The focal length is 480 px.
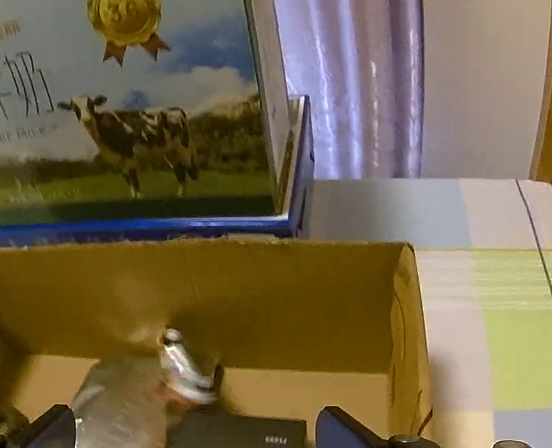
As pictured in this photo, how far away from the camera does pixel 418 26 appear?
3.886 feet

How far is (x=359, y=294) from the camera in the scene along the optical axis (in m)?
0.29

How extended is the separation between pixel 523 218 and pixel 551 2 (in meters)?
0.23

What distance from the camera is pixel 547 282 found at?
1.312 feet

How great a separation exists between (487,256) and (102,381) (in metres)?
0.35

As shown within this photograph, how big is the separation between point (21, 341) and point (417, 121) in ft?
4.06

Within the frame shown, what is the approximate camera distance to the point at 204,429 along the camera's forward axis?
10.76 inches

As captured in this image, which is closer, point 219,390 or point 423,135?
point 219,390

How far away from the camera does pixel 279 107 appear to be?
0.36 m

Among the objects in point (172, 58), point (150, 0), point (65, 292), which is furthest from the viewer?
point (65, 292)

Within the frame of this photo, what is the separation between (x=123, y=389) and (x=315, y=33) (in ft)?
3.81

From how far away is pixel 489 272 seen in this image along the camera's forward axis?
0.42m

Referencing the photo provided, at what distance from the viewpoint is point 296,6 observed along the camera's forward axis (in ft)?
3.97

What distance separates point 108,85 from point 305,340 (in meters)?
0.22

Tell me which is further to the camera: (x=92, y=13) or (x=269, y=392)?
(x=269, y=392)

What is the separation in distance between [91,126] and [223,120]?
93 millimetres

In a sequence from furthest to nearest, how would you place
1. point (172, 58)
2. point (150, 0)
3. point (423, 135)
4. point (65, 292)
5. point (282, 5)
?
point (423, 135) > point (282, 5) > point (65, 292) > point (172, 58) > point (150, 0)

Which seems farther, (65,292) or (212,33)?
(65,292)

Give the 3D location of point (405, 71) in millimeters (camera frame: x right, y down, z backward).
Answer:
(364, -427, -1267)

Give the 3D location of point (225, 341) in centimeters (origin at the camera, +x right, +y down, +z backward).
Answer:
(-3.5, 8.4, -33.7)

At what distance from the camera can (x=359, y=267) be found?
0.903 ft

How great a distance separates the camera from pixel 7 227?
0.39 metres

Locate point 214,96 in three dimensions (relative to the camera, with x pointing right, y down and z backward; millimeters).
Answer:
(-36, -81, -297)
